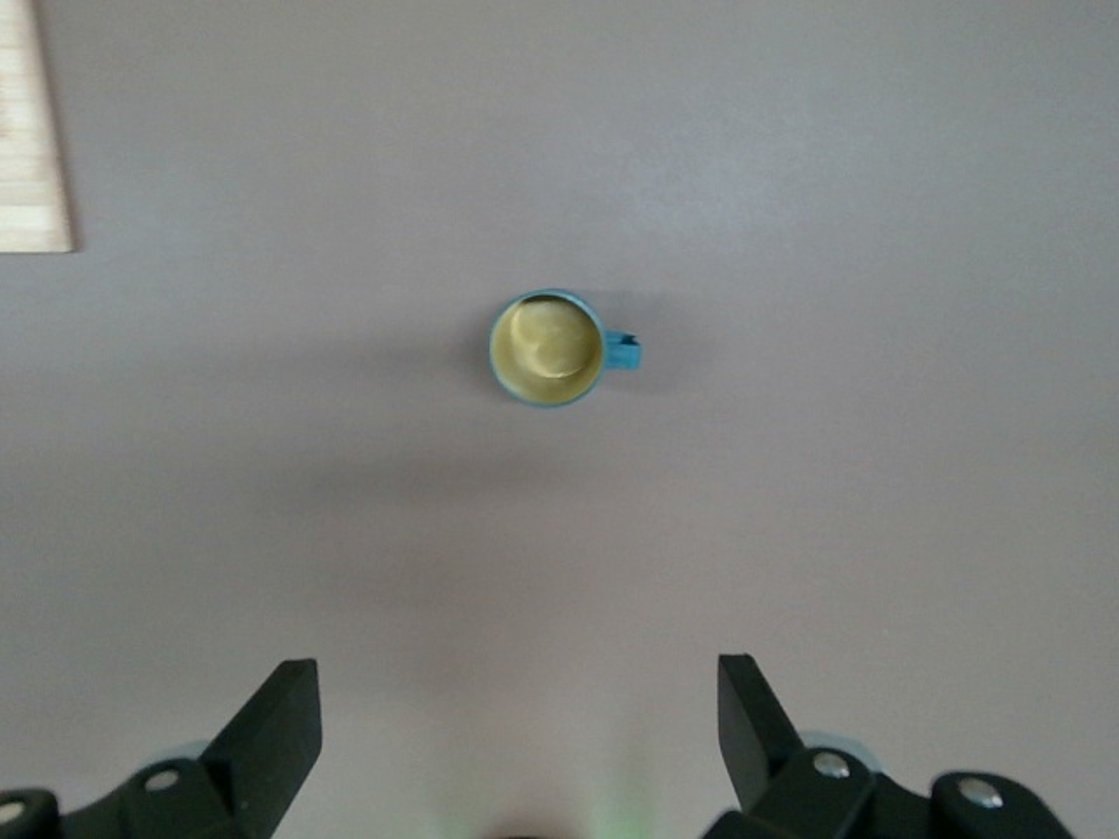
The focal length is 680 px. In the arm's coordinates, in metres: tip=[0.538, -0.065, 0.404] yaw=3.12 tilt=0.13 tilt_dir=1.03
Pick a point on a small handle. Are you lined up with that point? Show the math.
Small handle: at (623, 350)
Spot straight below the gripper: (576, 390)
Gap right in the picture ≈ 0.035 m
Gap up in the picture ≈ 0.030 m
Picture right, in the arm's axes = (cos(yaw), sin(yaw)) = (cos(3.12), sin(3.12)) = (-1.000, 0.022)
Picture up, in the arm's axes = (-sin(yaw), cos(yaw)) = (-0.022, -1.000)
Move = gap right × picture right + gap up × picture up = 0.035 × (-1.000, 0.022) + 0.030 × (-0.022, -1.000) = (-0.036, -0.029) m
Target = tip + move = (0.538, -0.065) + (-0.036, -0.029) = (0.502, -0.094) m
Distance to move = √((-0.036)² + (-0.029)²) = 0.046 m
Lined up (within 0.02 m)? 0.046 ≥ 0.02, so no
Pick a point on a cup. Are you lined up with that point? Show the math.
Cup: at (553, 348)
Spot straight below the gripper: (576, 390)
Gap right in the picture ≈ -0.021 m
Gap up in the picture ≈ 0.028 m
Picture right, in the arm's axes = (cos(yaw), sin(yaw)) = (cos(3.12), sin(3.12)) = (-1.000, 0.022)
Picture up, in the arm's axes = (-sin(yaw), cos(yaw)) = (-0.022, -1.000)
Move = gap right × picture right + gap up × picture up = -0.021 × (-1.000, 0.022) + 0.028 × (-0.022, -1.000) = (0.020, -0.028) m
Target = tip + move = (0.538, -0.065) + (0.020, -0.028) = (0.558, -0.093) m
Distance to move = √(0.020² + (-0.028)²) = 0.034 m
Lined up (within 0.02 m)? 0.034 ≥ 0.02, so no
